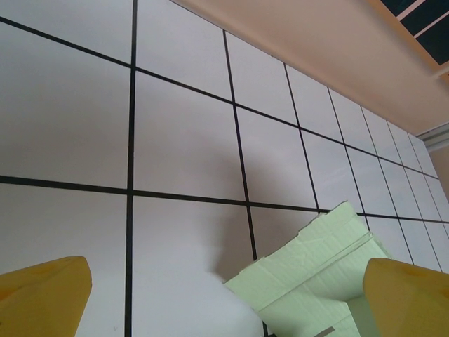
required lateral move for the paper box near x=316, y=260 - Right
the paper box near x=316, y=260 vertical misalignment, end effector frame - Down by 6.0cm
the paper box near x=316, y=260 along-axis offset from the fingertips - 6.6cm
